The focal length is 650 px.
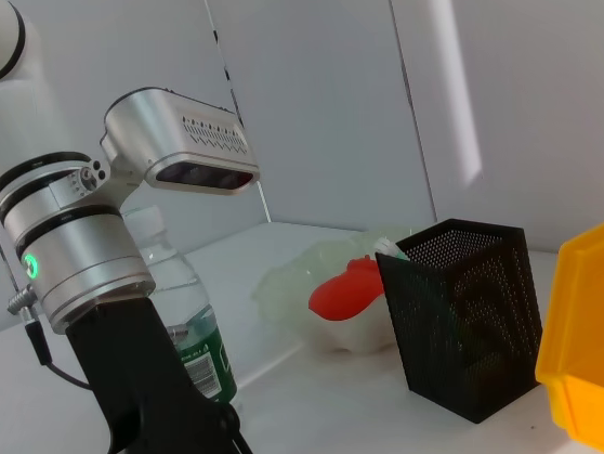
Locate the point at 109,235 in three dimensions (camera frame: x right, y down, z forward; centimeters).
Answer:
(-10.0, 0.5, 34.4)

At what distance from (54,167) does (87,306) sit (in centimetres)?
7.8

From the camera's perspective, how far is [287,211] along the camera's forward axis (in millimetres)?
1067

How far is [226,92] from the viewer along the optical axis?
106.7 centimetres

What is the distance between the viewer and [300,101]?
3.037 feet

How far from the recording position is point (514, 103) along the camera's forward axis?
2.073 ft

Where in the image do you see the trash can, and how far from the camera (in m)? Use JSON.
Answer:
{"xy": [601, 350], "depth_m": 0.358}

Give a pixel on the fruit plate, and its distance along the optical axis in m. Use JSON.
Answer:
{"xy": [286, 285], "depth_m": 0.641}

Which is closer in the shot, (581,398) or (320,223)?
(581,398)

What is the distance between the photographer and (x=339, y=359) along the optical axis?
0.559 metres

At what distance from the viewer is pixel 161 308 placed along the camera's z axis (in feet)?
1.449

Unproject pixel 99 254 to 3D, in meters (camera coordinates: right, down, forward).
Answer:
(-0.103, 0.014, 0.335)

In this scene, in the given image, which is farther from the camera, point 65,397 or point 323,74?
point 323,74

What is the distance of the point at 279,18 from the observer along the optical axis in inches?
35.22

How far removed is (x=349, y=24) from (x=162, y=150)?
0.521 metres

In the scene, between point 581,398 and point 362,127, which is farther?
point 362,127

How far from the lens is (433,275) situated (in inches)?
15.74

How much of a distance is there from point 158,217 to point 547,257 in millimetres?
399

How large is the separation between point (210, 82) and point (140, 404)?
0.808 metres
